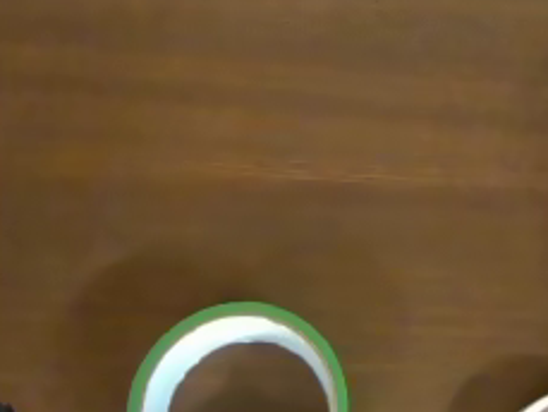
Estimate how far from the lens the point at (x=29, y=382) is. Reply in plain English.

In this image, the depth of the point at (x=29, y=382) is roughly 39.1 cm.

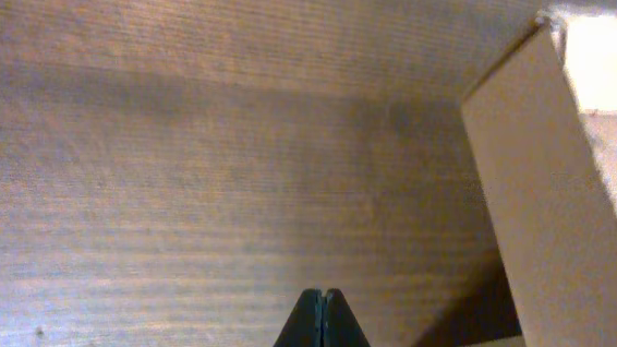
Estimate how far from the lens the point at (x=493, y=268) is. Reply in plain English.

In this image, the depth of the point at (x=493, y=268) is roughly 17.9 cm.

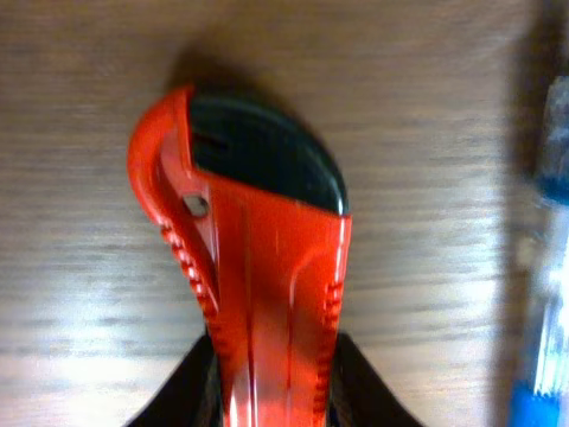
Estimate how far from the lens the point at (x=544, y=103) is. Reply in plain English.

In this image, the depth of the point at (x=544, y=103) is roughly 7.4 cm.

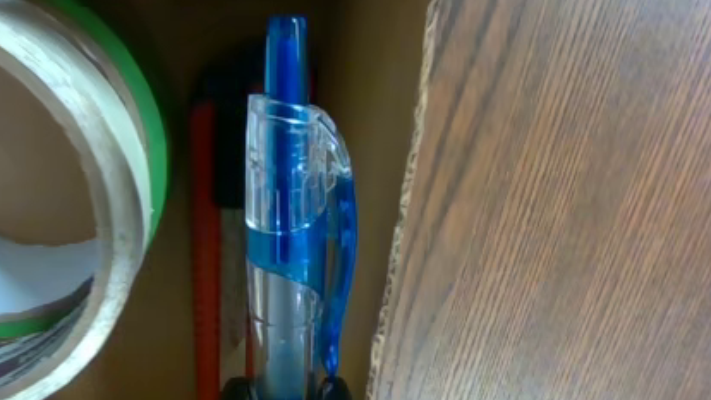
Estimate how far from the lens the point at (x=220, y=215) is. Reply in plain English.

In this image, the depth of the point at (x=220, y=215) is roughly 17.8 cm.

